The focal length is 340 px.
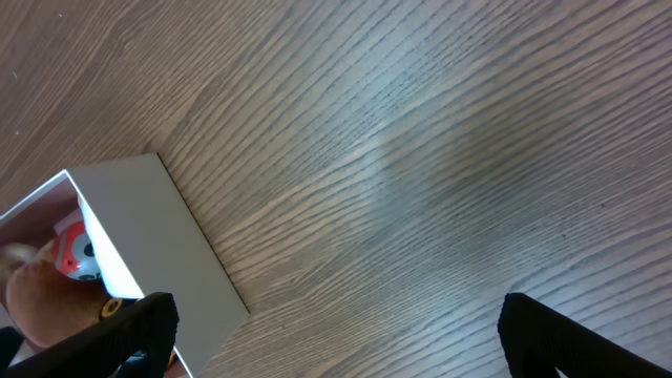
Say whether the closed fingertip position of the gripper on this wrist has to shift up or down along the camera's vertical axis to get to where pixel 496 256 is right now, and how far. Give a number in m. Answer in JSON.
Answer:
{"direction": "down", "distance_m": 0.021}

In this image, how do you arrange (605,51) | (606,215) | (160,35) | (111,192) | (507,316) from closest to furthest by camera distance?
(507,316), (605,51), (606,215), (111,192), (160,35)

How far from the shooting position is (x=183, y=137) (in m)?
0.33

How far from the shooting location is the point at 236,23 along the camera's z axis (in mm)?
285

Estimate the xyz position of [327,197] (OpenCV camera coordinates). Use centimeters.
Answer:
(-0.5, 0.9, 29.9)

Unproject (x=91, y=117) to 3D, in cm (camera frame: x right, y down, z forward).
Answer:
(-24.9, -7.3, 34.9)

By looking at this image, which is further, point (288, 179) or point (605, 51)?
point (288, 179)

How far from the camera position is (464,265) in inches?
11.03

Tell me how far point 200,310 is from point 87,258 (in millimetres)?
121

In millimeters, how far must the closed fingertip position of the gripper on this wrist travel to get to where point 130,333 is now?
49

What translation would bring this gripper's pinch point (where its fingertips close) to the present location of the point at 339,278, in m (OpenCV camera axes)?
(0.006, 0.049, 0.219)

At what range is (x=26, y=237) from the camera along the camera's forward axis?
372 mm

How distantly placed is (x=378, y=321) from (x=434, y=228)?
0.10 meters

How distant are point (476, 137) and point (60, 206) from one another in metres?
0.41

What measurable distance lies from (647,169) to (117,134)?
1.485 ft

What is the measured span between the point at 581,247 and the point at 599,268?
0.02 m

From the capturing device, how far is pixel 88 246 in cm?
31.7

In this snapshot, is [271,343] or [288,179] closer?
[288,179]

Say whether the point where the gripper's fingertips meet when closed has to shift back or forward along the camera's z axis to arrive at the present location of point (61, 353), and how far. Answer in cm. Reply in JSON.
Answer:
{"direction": "back", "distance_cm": 3.3}

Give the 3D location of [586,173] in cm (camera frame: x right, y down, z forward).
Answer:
(18.1, -1.0, 24.1)

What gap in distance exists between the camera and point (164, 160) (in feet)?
1.10

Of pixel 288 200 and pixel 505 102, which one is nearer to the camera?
pixel 505 102

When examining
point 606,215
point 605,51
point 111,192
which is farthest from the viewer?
point 111,192

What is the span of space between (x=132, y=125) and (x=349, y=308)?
0.28 metres

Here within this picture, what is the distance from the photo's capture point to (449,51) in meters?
0.25

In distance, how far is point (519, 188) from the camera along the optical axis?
25.6 cm

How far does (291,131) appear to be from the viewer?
0.966 ft
